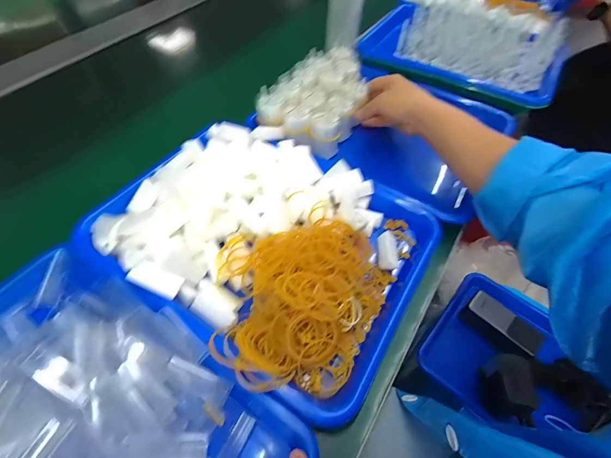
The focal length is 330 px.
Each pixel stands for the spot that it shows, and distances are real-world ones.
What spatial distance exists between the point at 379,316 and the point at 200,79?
142.1 centimetres

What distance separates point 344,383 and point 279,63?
4.083 ft

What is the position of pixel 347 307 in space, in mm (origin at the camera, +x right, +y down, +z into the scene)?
(39, 72, 307)

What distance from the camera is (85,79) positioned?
135.3 cm

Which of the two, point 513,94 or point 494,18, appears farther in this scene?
point 494,18

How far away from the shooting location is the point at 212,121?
1523 millimetres

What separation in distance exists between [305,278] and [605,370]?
245mm

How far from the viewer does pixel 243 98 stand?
1.414 m

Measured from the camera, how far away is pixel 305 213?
36.8cm

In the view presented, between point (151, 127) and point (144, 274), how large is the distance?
1442 mm

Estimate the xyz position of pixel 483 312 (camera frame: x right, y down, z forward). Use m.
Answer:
(0.324, 0.152, 0.608)

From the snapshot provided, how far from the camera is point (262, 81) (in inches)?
52.28

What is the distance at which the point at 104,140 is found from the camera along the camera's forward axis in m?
1.521

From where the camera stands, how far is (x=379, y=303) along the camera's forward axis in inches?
13.20

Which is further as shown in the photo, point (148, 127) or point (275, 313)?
point (148, 127)

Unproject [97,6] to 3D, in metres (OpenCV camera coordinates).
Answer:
(-0.757, -0.811, 1.216)

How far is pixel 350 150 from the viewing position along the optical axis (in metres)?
0.535

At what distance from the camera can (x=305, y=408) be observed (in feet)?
0.868

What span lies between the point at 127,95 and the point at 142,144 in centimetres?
22.7

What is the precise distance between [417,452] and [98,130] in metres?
1.671

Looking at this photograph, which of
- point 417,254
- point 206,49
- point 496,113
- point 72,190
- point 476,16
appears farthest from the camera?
point 72,190

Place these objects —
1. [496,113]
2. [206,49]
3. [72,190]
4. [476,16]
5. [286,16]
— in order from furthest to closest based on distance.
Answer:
[72,190] > [206,49] > [286,16] > [476,16] > [496,113]

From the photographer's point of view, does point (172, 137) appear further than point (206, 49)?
Yes
